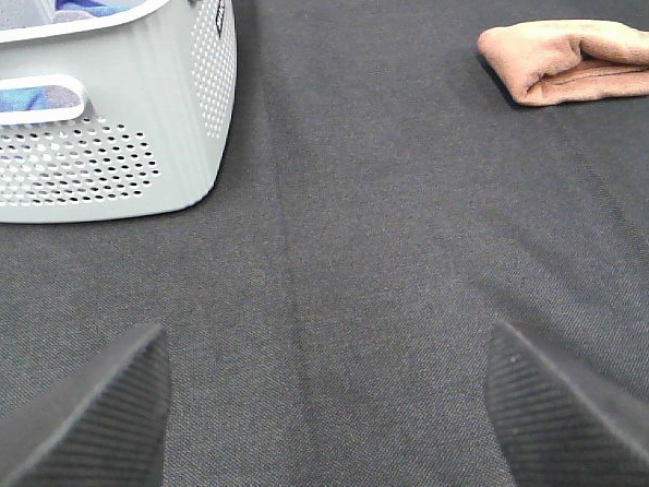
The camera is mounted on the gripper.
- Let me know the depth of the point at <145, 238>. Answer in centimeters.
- That's 45.9 centimeters.
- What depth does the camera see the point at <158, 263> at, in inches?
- The depth is 17.4 inches.
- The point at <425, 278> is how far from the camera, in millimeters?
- Close to 422 millimeters.
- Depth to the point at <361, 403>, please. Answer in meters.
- I'd estimate 0.365 meters.
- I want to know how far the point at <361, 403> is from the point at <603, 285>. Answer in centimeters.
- They're about 20.6 centimeters apart.
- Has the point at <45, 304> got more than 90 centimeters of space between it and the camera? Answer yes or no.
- No
